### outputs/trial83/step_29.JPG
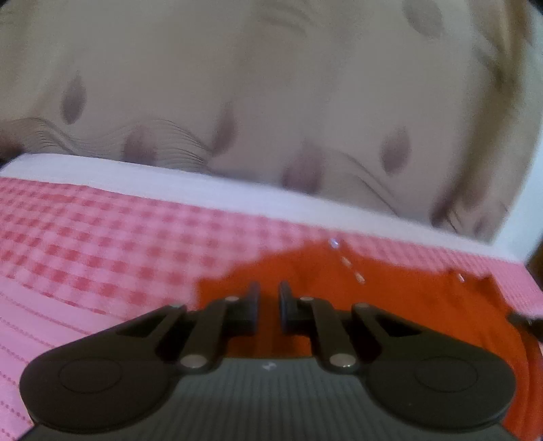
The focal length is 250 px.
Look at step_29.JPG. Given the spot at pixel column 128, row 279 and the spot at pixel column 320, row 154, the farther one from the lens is the spot at pixel column 320, row 154.
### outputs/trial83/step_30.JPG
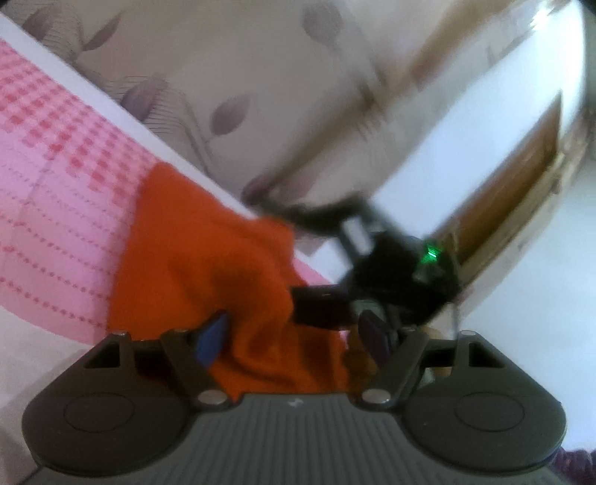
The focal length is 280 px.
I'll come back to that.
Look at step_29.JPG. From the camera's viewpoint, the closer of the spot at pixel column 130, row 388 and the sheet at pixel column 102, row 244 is the spot at pixel column 130, row 388.
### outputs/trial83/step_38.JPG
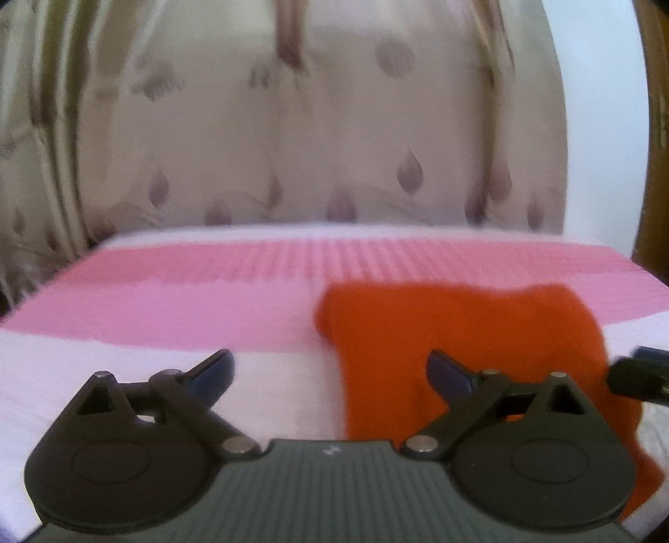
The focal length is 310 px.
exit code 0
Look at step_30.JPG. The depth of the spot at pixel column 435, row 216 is 34.8 inches.
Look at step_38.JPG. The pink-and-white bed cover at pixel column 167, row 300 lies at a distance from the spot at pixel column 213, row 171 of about 12.9 inches.
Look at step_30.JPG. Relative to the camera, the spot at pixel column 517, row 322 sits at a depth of 48.9 inches.
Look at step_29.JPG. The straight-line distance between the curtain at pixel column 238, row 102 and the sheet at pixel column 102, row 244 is 9.3 inches.
